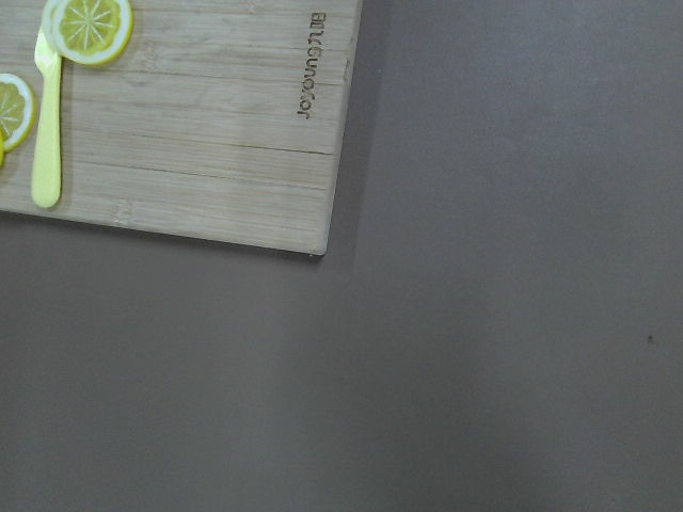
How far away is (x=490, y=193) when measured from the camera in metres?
0.308

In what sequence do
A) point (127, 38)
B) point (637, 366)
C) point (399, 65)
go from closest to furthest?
1. point (637, 366)
2. point (399, 65)
3. point (127, 38)

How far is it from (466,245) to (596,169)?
0.088m

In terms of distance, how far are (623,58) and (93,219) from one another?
1.184 ft

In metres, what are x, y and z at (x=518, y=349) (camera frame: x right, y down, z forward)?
(0.106, 0.058, 0.300)

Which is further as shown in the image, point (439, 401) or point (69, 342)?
point (69, 342)

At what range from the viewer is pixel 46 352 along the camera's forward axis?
0.369m

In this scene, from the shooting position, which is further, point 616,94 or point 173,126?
point 173,126

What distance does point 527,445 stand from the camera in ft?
0.969

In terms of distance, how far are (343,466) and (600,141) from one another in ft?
0.844

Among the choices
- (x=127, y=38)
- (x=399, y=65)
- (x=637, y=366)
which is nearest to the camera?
(x=637, y=366)

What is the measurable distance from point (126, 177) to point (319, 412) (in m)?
0.208

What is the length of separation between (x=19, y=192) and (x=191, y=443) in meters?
0.221

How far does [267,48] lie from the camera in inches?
12.87

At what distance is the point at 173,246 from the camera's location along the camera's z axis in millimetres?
351

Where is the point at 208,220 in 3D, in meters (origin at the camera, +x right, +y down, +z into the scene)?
(-0.090, -0.023, 0.330)

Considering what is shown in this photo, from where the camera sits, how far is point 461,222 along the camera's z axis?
0.311 metres

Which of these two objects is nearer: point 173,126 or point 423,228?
point 423,228

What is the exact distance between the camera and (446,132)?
0.315 metres

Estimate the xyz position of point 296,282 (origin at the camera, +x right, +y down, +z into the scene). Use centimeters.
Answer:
(-3.1, 1.9, 33.1)

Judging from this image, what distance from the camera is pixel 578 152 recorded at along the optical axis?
29.8 cm

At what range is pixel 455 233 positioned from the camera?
311 millimetres

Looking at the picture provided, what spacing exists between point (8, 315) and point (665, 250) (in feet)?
1.496
